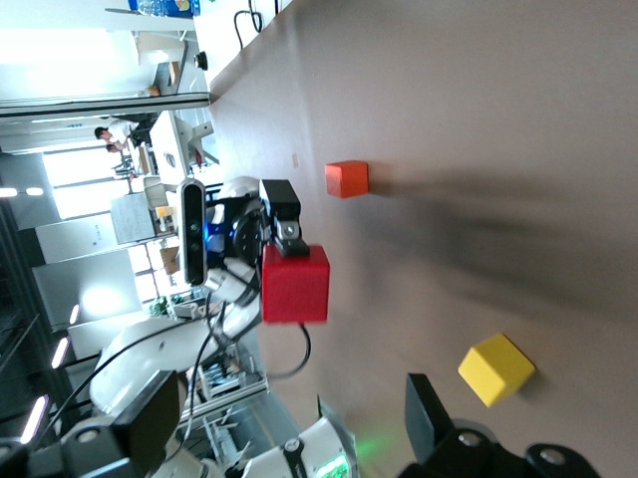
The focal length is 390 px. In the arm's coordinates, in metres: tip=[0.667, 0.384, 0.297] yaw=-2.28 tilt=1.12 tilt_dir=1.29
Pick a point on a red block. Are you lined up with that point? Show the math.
Red block: at (295, 283)
Where the gripper would land, going straight down: right of the image
Offset right in the image ≈ -0.158 m
Offset up in the image ≈ -0.070 m
Image right, in the arm's axes = (cos(yaw), sin(yaw)) = (cos(-2.28), sin(-2.28)) = (-0.651, -0.759)
Image up, in the arm's axes = (-sin(yaw), cos(yaw)) = (0.759, -0.651)
Move = offset right × image right + offset up × image up = -0.158 × (-0.651, -0.759) + (-0.070) × (0.759, -0.651) = (0.050, 0.165) m
New position = tip + move = (0.667, 0.384) + (0.050, 0.165) = (0.717, 0.549) m
Length of the move = √(0.050² + 0.165²) = 0.172 m
Lined up (within 0.02 m)? 0.172 ≥ 0.02, so no
